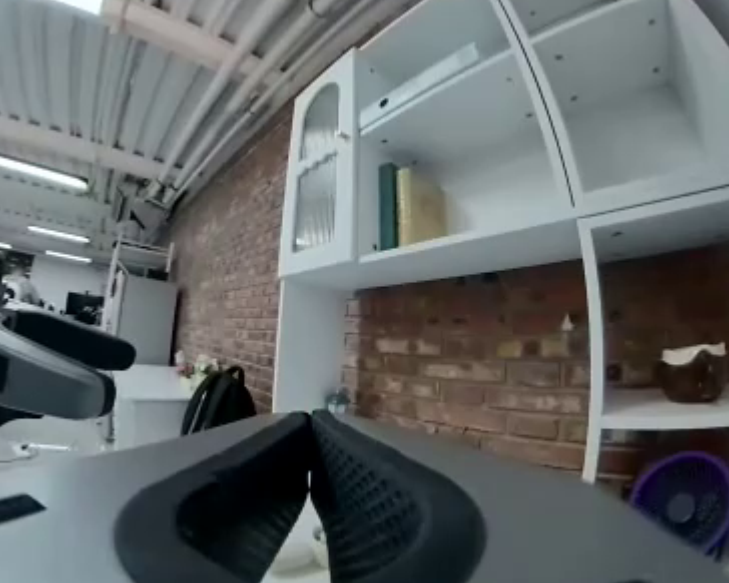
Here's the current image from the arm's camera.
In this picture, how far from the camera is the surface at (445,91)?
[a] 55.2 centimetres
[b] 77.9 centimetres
[a] 55.2 centimetres
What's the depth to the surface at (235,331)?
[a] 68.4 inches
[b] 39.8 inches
[a] 68.4 inches
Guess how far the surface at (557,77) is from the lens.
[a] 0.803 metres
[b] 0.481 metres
[b] 0.481 metres
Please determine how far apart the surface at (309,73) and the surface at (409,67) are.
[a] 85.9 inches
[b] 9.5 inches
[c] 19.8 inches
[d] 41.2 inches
[d] 41.2 inches
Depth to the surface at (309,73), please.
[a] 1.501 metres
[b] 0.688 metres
[a] 1.501 metres
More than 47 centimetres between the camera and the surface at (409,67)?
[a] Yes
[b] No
[a] Yes
